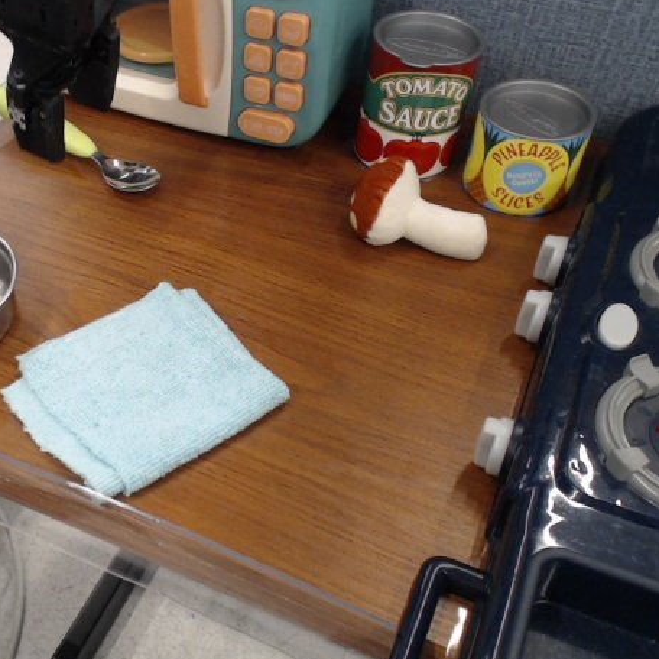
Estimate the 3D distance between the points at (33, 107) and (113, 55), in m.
0.07
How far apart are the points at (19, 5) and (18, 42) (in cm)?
1.9
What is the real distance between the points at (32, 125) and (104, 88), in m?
0.07
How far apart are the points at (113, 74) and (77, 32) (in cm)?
6.5
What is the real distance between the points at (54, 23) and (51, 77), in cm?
3.3
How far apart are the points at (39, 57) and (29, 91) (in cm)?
1.9
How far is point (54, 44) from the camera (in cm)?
46.0
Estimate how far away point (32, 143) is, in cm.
49.6
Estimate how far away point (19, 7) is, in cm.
45.3
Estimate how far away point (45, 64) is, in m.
0.45
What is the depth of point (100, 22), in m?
0.48
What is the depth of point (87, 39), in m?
0.47
